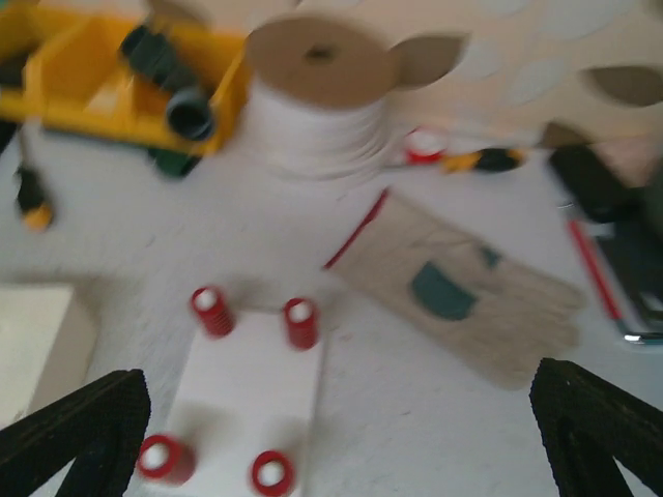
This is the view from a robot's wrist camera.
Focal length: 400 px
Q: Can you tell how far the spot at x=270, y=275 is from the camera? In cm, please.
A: 43.1 centimeters
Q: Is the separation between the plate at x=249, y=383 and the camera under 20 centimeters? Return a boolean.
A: false
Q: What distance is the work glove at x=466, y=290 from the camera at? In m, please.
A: 0.410 meters
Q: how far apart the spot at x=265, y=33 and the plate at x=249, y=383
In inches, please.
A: 15.1 inches
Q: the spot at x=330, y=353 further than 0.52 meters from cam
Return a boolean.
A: false
